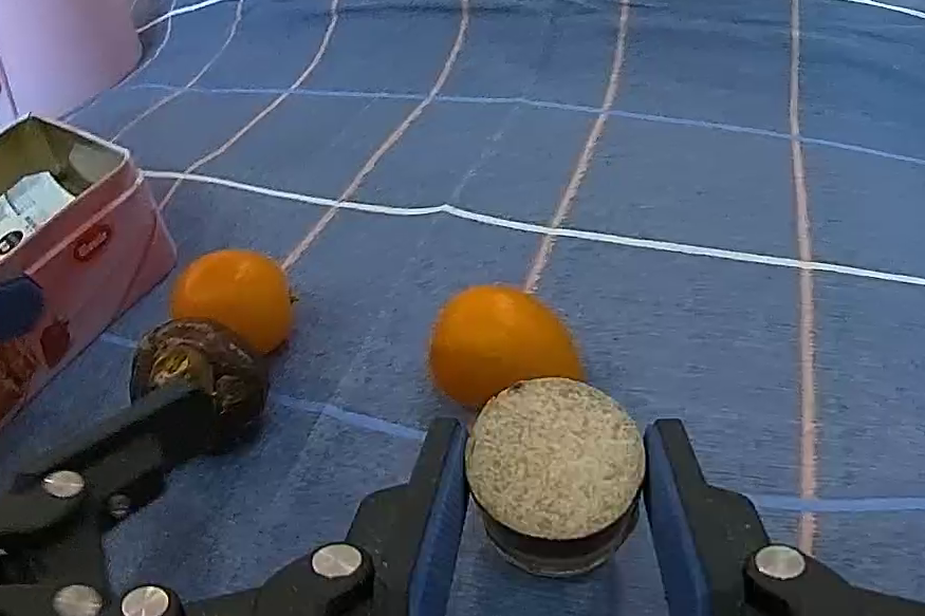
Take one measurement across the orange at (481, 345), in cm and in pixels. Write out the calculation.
True size ≈ 3.6 cm
Edge pixels: (428, 359), (563, 324)
Apparent size = √((563 - 428)² + (359 - 324)²) = 139 px
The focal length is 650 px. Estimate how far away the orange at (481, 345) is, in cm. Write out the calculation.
Depth = focal length × true size / apparent size = 650 × 3.6 / 139 = 16.8 cm
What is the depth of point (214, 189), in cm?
26.4
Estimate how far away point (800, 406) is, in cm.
16.9
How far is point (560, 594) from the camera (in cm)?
13.3
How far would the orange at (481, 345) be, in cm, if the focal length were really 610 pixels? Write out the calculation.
Depth = focal length × true size / apparent size = 610 × 3.6 / 139 = 15.8 cm
